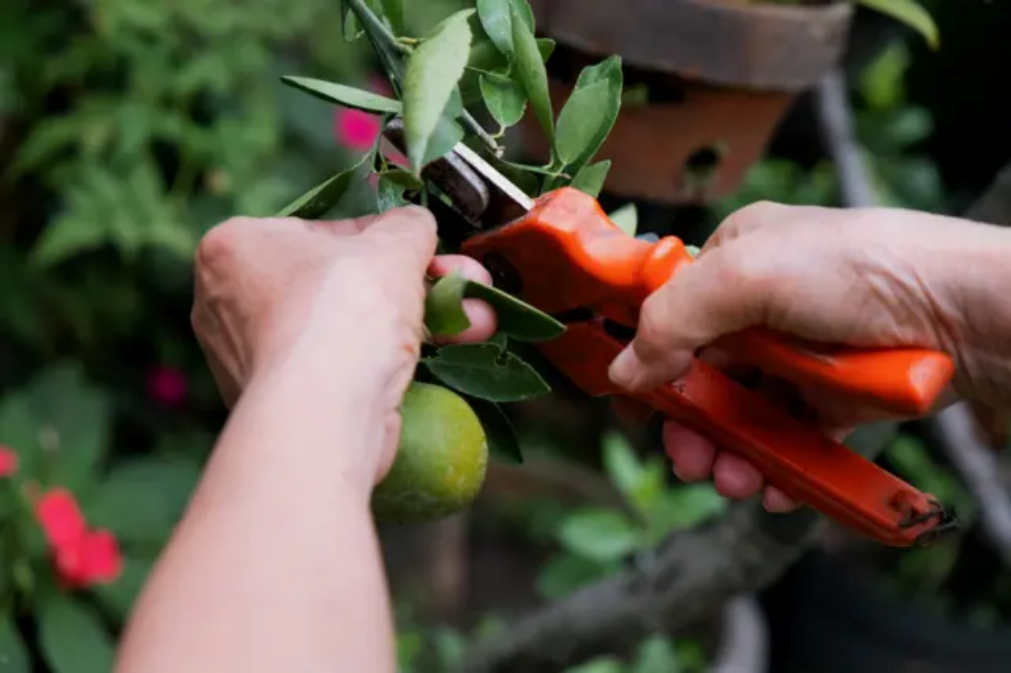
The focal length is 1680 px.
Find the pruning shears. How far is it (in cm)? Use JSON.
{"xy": [703, 400], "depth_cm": 53.8}
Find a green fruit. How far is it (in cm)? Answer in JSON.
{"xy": [433, 458], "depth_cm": 47.5}
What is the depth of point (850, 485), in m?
0.52
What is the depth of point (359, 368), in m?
0.44
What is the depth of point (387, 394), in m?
0.45
